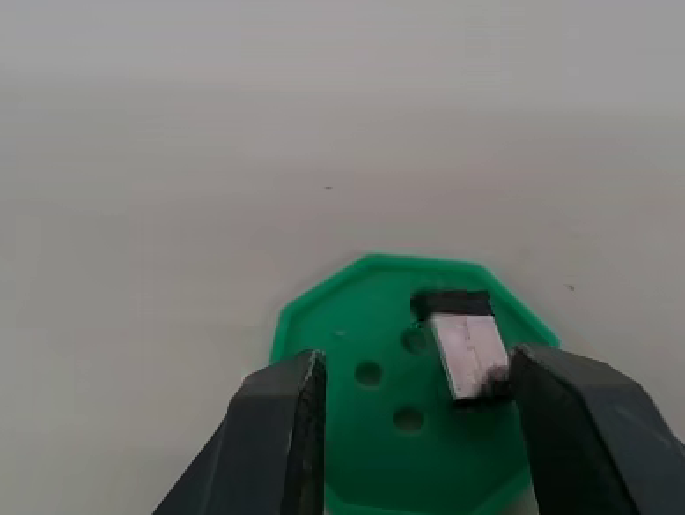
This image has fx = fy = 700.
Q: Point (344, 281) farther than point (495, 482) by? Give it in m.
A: 0.024
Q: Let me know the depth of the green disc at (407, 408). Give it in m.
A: 0.106
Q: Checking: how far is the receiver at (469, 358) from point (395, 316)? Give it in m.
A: 0.016
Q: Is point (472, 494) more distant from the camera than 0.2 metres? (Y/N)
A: N.
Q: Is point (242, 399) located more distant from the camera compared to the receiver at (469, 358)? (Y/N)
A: N.
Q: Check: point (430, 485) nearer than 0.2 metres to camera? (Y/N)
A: Y.
